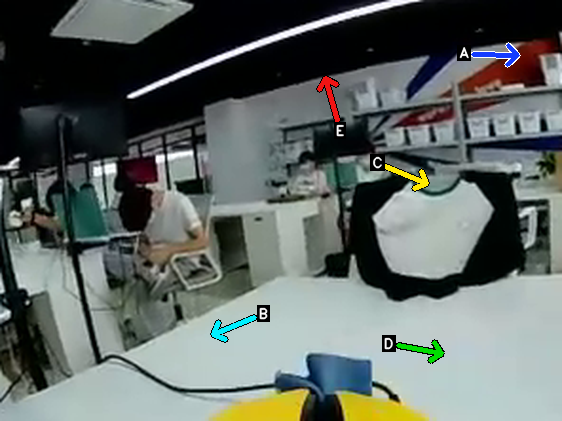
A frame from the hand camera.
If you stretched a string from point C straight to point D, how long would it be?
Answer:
distance from point C to point D is roughly 2.0 feet
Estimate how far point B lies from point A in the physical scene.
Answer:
The straight-line distance between point A and point B is 16.8 feet.
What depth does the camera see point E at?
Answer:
Point E has a depth from the camera of 18.4 feet.
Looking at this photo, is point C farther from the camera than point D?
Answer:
yes
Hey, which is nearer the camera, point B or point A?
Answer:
Point B and point A differ in depth, and the closer of them is point B.
